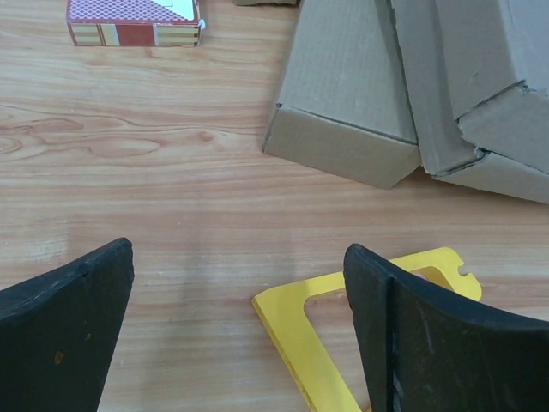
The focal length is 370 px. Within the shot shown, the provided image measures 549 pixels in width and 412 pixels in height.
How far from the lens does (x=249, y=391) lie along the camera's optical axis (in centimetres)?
19.1

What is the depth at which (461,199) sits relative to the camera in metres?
0.268

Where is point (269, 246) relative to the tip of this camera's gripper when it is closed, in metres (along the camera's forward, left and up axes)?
(0.076, -0.012, -0.008)

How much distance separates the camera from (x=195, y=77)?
0.869ft

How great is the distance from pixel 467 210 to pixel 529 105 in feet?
0.398

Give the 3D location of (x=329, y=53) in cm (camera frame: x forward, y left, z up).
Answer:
(22.8, -3.4, 9.4)

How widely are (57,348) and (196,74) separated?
222mm

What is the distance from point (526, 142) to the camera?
0.590 ft

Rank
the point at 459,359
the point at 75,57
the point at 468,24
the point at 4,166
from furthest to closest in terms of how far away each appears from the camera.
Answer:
1. the point at 75,57
2. the point at 4,166
3. the point at 468,24
4. the point at 459,359

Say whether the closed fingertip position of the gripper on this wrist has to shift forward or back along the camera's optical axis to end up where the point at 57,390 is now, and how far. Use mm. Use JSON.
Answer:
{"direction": "back", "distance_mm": 59}

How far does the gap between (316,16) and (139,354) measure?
228 mm

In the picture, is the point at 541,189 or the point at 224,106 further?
the point at 224,106

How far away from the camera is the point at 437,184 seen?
0.884 feet

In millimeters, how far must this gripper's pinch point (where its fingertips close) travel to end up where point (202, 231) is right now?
77

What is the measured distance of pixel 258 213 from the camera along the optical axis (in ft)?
0.762

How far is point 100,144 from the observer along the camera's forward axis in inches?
9.02

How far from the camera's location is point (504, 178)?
20.3cm

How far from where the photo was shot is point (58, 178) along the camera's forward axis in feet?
0.704

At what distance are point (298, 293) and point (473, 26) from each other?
15.4cm

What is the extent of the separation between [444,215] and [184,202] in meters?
0.176

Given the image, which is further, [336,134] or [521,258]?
[521,258]

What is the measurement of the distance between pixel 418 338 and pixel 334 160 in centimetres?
16.7

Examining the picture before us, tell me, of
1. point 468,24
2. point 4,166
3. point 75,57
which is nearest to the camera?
point 468,24

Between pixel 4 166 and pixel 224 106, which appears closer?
pixel 4 166

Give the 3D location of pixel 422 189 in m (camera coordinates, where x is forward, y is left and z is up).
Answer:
(0.265, -0.104, 0.012)

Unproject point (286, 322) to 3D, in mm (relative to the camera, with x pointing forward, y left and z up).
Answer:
(195, -6, -61)

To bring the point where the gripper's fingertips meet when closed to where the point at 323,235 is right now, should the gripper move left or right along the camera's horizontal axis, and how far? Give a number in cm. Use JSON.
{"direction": "right", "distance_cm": 4.6}
